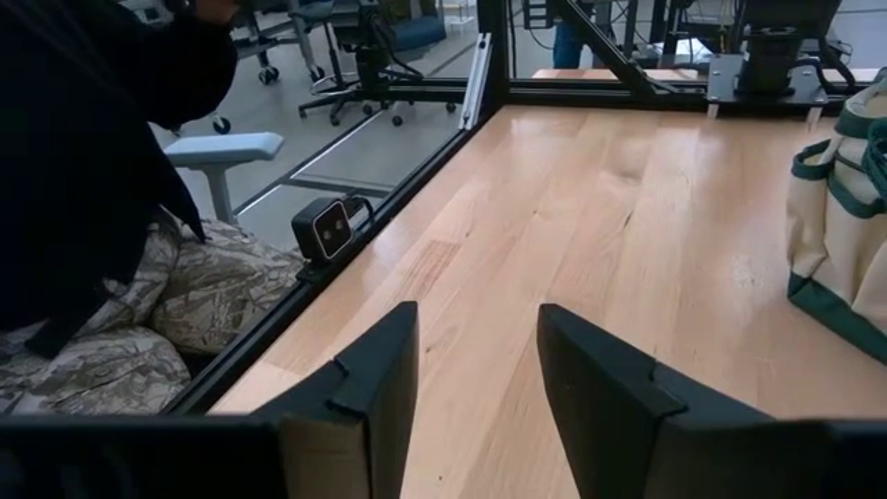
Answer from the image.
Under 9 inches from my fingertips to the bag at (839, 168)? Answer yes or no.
no
